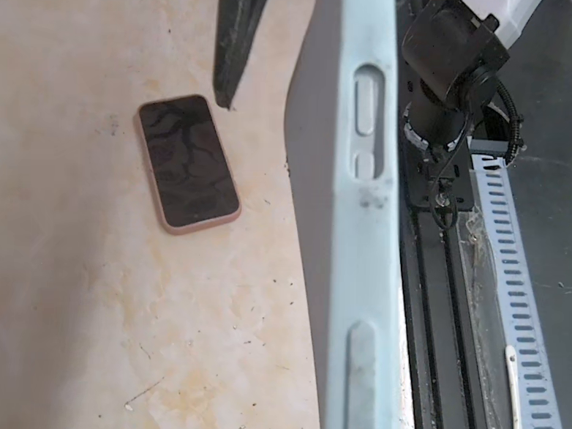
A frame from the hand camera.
Input: need width of the phone at (191,179)
In cm, please. Number only.
Output: 7.2
Input: How much distance separates the camera from the phone at (191,179) (cm)? Number only.
Output: 47.6
